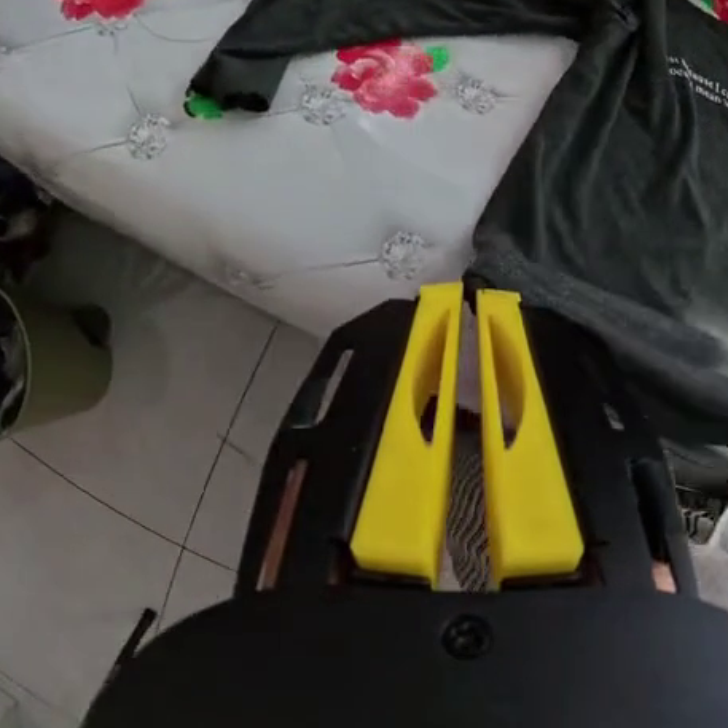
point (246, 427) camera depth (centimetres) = 115.3
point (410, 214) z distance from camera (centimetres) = 29.6
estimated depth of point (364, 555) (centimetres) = 6.8
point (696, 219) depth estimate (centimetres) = 30.4
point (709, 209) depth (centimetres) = 30.6
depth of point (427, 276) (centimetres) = 29.7
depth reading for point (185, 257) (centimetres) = 32.5
